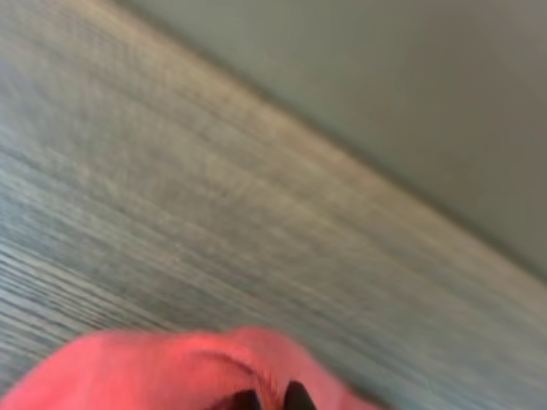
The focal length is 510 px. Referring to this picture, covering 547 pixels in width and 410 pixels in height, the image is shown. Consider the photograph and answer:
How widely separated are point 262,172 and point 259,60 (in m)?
0.043

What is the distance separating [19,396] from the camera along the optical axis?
0.490 feet

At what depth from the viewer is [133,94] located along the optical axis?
0.193m

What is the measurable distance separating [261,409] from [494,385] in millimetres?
174

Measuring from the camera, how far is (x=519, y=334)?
229 millimetres

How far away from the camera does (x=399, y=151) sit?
0.210 m

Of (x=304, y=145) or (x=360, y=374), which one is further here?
(x=304, y=145)

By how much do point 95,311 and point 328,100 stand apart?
0.379ft

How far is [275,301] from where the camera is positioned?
7.49 inches

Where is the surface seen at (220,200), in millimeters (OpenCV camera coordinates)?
(-20, -2, 194)

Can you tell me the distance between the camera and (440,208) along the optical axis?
0.758 ft

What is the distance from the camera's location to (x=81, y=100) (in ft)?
0.607

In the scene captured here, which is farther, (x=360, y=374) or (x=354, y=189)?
(x=354, y=189)

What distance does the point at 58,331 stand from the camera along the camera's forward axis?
16.0 centimetres

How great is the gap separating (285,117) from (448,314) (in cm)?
11.0

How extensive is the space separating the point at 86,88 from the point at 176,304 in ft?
0.281

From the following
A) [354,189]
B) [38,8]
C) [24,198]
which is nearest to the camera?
[24,198]

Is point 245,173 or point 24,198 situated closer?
point 24,198

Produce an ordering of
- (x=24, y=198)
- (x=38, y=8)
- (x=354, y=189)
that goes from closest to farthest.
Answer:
(x=24, y=198) < (x=38, y=8) < (x=354, y=189)

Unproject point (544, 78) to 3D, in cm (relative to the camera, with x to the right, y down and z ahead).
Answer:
(7.9, -3.7, 14.8)

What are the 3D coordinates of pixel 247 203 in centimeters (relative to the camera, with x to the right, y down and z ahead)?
(-1.0, 0.0, 19.7)

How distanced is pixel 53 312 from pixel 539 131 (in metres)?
0.169

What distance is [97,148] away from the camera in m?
0.182
